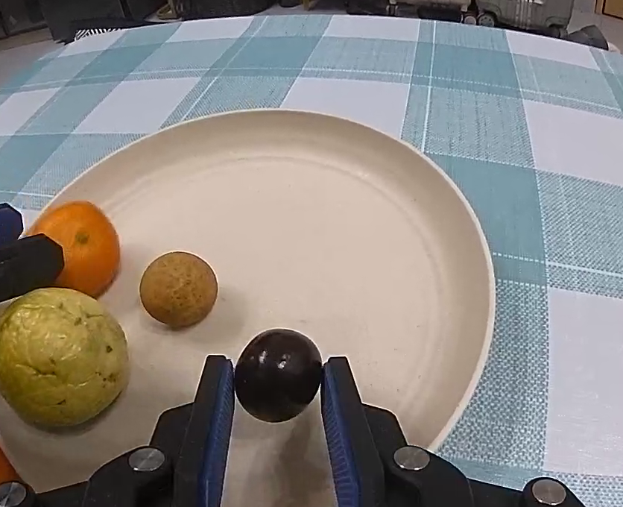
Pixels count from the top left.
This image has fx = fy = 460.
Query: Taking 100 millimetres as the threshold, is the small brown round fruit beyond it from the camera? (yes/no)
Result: yes
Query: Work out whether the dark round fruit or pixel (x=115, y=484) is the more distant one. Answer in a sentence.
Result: I'd go with the dark round fruit.
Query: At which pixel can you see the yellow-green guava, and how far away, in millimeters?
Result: (x=59, y=358), 130 millimetres
